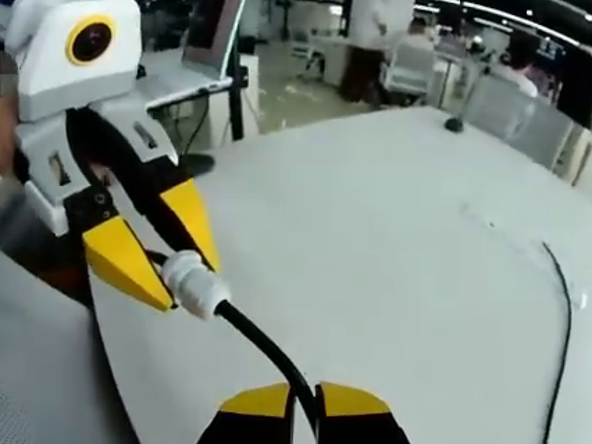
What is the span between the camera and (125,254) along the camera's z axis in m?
0.113

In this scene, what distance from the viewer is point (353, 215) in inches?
17.64

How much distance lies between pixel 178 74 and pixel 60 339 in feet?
2.104

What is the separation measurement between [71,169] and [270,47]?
5658 millimetres

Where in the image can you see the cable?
(261, 344)

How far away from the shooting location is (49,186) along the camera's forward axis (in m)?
0.105

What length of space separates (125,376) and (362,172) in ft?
1.664

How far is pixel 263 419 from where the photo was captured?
0.070 m

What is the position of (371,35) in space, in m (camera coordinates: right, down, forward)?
(0.869, -2.179, 2.838)

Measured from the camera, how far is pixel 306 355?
0.888ft

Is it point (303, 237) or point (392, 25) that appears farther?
point (392, 25)

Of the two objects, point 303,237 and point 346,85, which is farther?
point 346,85

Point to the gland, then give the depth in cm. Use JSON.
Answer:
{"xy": [196, 283], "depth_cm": 11.6}

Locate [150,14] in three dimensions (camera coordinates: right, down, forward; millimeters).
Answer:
(-2352, -3469, 3507)

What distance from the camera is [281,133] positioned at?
689mm

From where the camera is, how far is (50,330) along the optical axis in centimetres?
22.0

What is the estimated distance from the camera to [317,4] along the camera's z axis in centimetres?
430.3

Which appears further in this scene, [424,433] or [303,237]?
[303,237]

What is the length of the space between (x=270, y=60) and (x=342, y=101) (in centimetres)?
209.9
